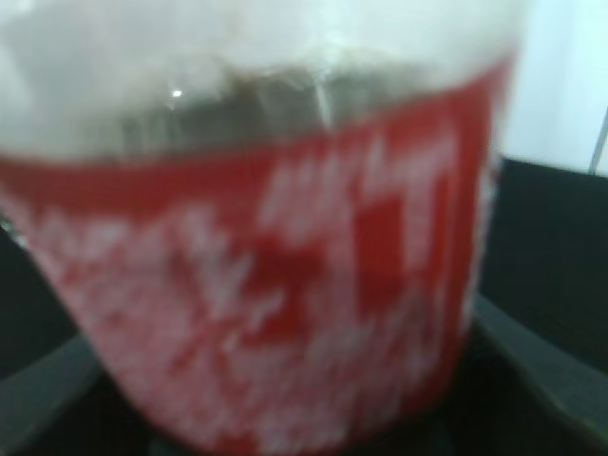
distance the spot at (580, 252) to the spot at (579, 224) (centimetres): 2
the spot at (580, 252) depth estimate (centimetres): 25
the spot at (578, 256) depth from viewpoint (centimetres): 25
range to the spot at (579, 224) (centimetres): 27
